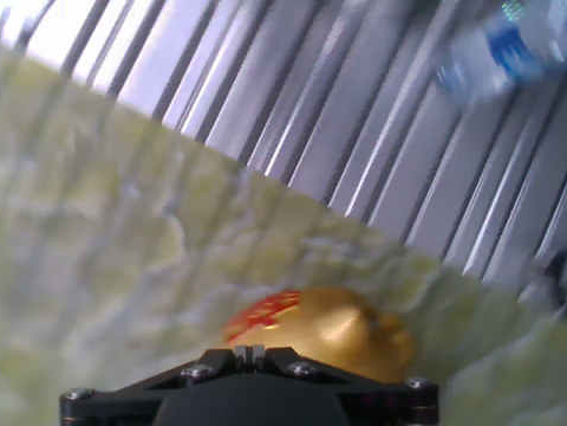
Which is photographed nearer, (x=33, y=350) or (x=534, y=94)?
(x=33, y=350)

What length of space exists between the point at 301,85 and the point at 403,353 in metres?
0.235

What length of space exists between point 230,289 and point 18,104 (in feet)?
0.737

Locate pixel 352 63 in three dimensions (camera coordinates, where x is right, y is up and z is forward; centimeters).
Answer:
(6.1, 13.2, 47.3)

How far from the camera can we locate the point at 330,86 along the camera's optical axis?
18.48 inches

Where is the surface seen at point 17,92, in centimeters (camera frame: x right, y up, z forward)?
(-20.9, 9.4, 41.1)

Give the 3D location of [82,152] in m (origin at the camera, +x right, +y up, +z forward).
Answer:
(-0.162, 0.049, 0.422)

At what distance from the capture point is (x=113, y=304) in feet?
1.411

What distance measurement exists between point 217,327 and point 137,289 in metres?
0.074

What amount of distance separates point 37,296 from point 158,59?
0.702 feet

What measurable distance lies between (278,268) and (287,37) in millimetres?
199

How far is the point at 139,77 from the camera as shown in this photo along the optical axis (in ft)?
1.416

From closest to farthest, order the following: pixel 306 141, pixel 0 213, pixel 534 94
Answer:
pixel 0 213
pixel 306 141
pixel 534 94

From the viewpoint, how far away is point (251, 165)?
17.86 inches

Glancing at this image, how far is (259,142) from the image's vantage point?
456mm

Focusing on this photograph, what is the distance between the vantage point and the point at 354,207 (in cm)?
47.5

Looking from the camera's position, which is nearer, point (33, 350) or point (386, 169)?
point (33, 350)

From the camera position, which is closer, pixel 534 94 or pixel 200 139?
pixel 200 139

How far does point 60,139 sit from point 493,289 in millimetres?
399

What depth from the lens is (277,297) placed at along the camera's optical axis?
0.394 meters

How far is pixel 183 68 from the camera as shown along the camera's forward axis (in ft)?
1.446

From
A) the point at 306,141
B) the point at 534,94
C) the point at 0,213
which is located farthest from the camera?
the point at 534,94

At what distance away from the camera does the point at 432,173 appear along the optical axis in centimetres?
49.0
